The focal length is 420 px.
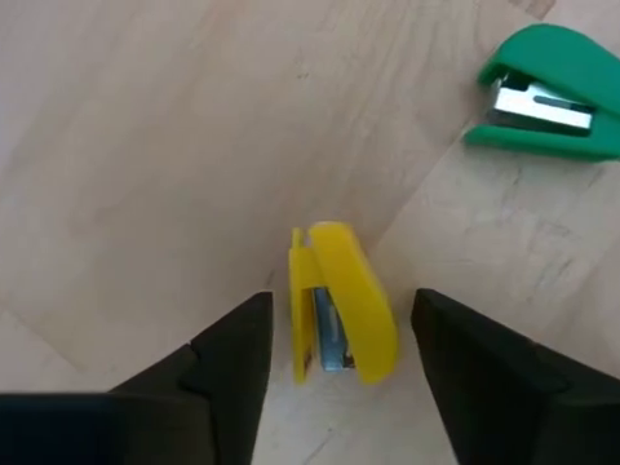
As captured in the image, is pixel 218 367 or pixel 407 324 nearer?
pixel 218 367

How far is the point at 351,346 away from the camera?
0.098 meters

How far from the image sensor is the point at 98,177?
123mm

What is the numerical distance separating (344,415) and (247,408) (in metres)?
0.046

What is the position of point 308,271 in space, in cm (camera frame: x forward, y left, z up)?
(10.0, 0.1, -0.9)

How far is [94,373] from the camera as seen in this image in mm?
123

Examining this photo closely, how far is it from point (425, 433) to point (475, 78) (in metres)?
0.095

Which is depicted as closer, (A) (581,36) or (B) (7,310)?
(A) (581,36)

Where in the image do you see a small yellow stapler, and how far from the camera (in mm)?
[340, 324], 99 mm

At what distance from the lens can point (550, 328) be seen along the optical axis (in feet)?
0.351

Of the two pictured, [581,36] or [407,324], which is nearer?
[581,36]

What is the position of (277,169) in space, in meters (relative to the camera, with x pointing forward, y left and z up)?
(0.116, 0.009, 0.017)

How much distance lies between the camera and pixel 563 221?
0.107m

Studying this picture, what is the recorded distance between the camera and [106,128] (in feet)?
0.401

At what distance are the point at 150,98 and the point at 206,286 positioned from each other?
57 millimetres

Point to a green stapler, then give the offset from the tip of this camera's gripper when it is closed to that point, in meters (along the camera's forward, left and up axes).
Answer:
(572, 101), offset (-0.017, -0.049, 0.048)

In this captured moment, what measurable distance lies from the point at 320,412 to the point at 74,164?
0.102m

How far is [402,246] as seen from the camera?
0.366 ft

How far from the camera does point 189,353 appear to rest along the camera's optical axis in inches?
2.74
